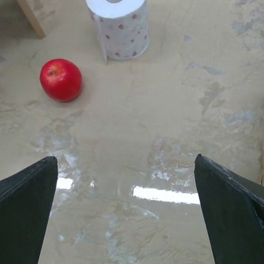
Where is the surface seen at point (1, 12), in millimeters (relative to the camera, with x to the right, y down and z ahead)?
(-326, -298, 633)

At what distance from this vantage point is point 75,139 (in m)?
0.477

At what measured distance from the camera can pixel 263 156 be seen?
421 millimetres

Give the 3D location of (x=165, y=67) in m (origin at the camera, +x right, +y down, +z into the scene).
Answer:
(0.066, -0.130, 0.518)

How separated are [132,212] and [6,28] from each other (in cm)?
52.3

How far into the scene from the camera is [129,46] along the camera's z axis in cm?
50.0

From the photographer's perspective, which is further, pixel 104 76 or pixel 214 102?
pixel 104 76

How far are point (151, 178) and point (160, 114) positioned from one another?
121mm

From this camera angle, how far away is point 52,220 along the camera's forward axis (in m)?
0.425

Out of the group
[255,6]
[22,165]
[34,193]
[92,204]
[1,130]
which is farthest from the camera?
[255,6]

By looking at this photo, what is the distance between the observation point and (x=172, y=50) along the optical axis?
53.3cm

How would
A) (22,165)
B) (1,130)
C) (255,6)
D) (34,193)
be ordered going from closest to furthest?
(34,193)
(22,165)
(1,130)
(255,6)

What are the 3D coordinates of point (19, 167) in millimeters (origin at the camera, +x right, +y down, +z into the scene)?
(-205, 64, 467)

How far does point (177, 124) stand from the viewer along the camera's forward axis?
0.468 meters

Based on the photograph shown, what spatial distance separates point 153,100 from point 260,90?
198 mm

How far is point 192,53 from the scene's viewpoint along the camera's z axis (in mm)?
524

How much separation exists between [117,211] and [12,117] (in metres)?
0.281

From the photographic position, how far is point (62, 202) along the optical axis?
17.11 inches

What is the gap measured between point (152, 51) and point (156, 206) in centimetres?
31.1

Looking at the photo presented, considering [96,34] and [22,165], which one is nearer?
[22,165]

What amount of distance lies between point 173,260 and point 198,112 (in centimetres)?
25.1

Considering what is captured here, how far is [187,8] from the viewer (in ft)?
1.883

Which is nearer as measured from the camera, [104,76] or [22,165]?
[22,165]
